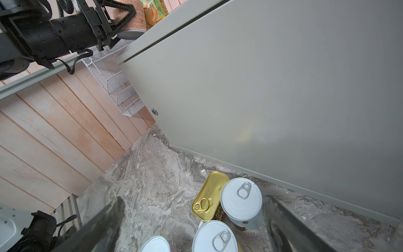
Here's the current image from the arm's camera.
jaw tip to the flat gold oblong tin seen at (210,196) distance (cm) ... 23.2
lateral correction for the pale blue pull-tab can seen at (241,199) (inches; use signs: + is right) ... 3.6
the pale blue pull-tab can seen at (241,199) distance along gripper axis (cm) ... 10.9
